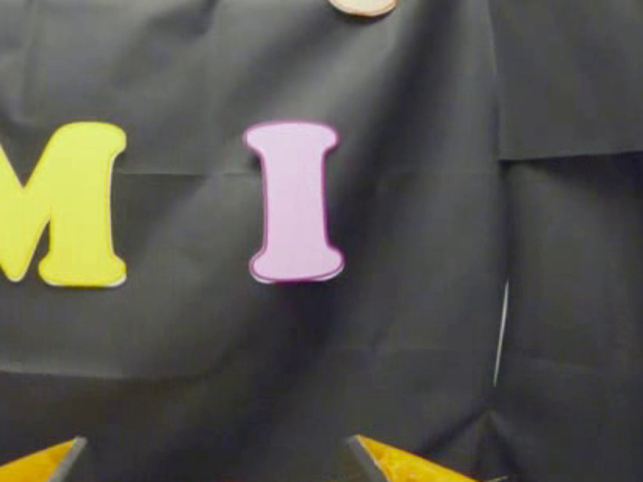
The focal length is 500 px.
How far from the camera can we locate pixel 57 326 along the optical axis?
76.5cm

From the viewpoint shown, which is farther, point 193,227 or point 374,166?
point 374,166

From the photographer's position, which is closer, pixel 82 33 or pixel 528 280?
pixel 82 33

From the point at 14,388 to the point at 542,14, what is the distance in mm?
1364

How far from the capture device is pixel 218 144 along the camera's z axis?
0.91m

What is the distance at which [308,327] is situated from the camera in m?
0.94

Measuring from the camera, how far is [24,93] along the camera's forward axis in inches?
30.39

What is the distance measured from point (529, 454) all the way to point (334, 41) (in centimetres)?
112.6

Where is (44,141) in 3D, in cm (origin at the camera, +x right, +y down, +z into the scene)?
(-48.8, -20.3, 78.5)

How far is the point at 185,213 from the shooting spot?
0.87 m

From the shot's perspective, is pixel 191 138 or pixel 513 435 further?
pixel 513 435

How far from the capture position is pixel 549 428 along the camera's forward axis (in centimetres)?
93.1

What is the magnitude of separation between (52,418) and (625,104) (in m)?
1.23

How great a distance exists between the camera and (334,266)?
96.6 centimetres

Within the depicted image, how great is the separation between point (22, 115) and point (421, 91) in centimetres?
82.1

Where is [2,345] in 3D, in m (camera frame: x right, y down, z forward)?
(-0.538, 0.215, 0.725)

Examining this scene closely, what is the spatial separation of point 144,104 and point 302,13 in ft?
1.39

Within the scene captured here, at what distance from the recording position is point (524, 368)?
1.03 m

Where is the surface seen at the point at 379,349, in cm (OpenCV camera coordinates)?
(12.2, 25.1, 99.9)

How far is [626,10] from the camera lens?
2.396 feet

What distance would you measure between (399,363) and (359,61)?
0.73m
